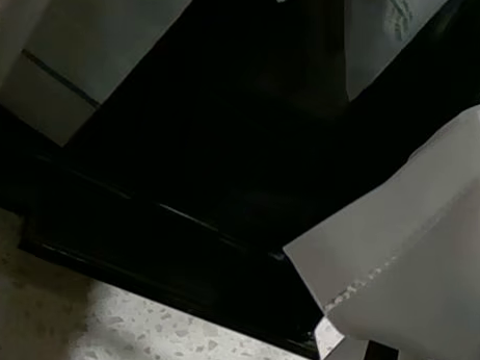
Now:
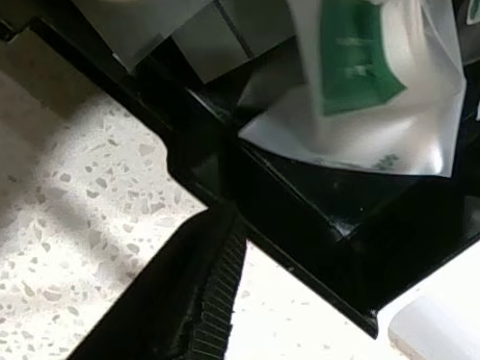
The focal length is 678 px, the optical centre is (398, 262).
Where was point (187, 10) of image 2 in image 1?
out of view
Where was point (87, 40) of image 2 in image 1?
out of view
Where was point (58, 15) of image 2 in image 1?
out of view
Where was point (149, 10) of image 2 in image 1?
out of view
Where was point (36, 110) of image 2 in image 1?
out of view
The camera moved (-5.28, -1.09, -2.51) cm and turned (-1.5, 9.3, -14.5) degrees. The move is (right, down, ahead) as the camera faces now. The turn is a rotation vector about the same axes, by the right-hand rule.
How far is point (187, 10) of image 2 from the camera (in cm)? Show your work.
Same point in image 1: out of view, so can't triangulate
Depth: about 16.6 cm
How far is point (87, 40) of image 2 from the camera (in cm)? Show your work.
Same point in image 1: out of view, so can't triangulate
Depth: about 16.2 cm
